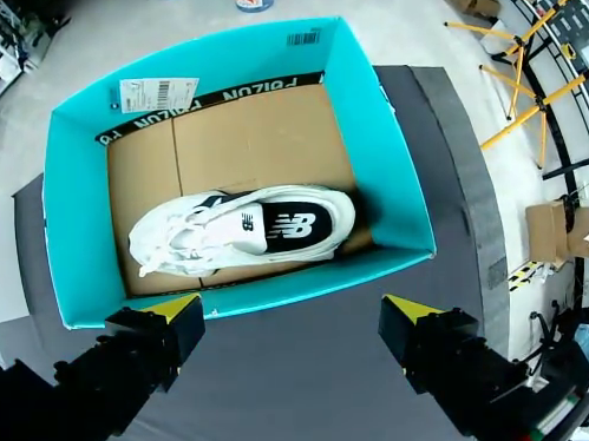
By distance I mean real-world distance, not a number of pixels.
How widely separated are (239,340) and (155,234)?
192 millimetres

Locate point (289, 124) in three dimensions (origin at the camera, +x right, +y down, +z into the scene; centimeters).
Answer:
(-0.7, -14.4, 35.3)

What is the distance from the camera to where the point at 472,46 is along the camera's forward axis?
4.261 feet

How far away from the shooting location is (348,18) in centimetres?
125.8

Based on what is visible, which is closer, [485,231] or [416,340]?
[416,340]

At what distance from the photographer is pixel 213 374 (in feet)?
1.058

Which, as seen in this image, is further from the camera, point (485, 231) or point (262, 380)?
point (485, 231)

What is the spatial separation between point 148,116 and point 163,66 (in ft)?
0.370

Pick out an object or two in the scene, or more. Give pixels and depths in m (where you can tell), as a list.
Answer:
- paper tag (158, 94): 0.272 m
- teal shoebox (76, 203)

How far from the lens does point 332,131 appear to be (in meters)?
0.353

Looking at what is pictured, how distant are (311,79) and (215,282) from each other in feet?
1.108

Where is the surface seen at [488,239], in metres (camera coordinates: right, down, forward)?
(0.365, 0.042, 0.363)

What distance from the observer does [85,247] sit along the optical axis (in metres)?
0.249

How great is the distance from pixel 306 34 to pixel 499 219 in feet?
1.549

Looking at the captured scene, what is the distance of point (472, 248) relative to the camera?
35.9 centimetres

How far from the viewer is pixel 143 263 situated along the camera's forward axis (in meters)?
0.278

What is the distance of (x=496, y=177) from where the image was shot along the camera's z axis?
118.8 centimetres

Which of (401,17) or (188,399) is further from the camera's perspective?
(401,17)
